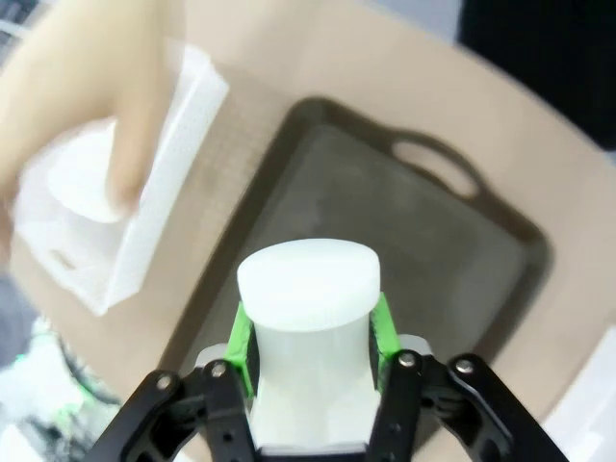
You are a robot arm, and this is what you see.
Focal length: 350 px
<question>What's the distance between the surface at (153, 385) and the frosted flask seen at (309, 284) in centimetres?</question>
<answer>About 6.1 centimeters apart.</answer>
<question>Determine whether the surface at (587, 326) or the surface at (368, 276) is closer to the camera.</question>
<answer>Closer: the surface at (368, 276)</answer>
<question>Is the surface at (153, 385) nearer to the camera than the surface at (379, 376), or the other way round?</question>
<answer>The surface at (153, 385) is the nearer one.</answer>
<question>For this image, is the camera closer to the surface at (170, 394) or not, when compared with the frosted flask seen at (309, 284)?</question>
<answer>Yes</answer>
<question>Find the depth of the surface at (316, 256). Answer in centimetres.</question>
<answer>I'd estimate 14.0 centimeters.</answer>
